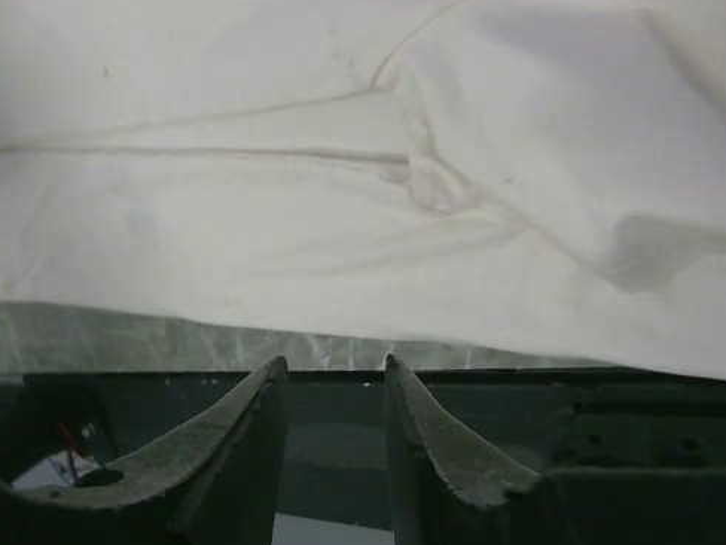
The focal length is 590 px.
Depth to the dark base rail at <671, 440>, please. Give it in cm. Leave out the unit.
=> 26
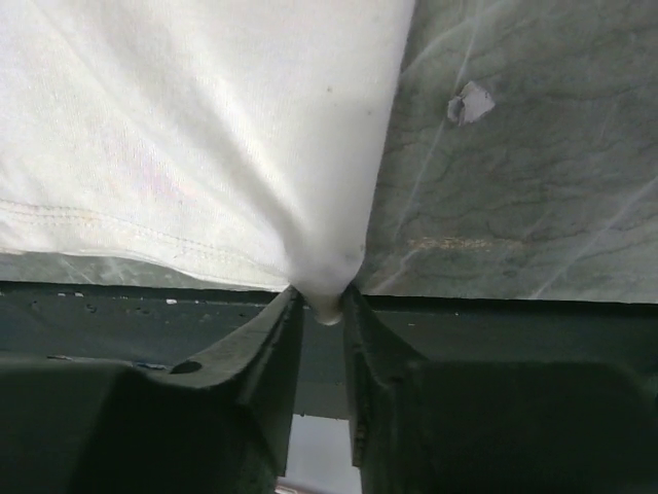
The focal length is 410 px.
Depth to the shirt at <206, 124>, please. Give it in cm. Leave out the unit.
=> 10
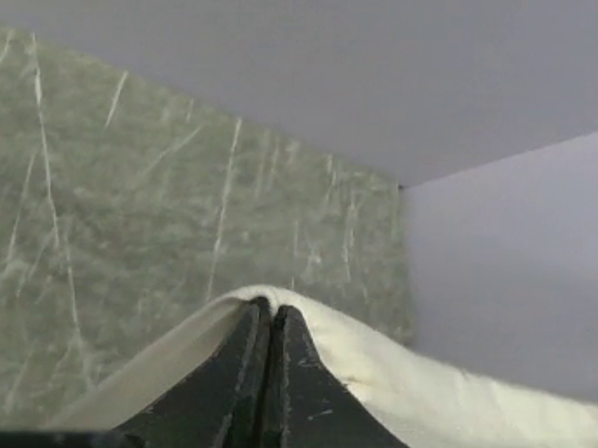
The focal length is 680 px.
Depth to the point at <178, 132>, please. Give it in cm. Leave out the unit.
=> 67
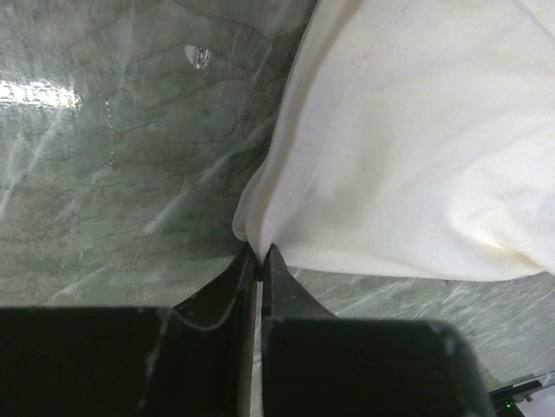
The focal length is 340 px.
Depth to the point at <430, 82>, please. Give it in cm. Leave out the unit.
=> 13
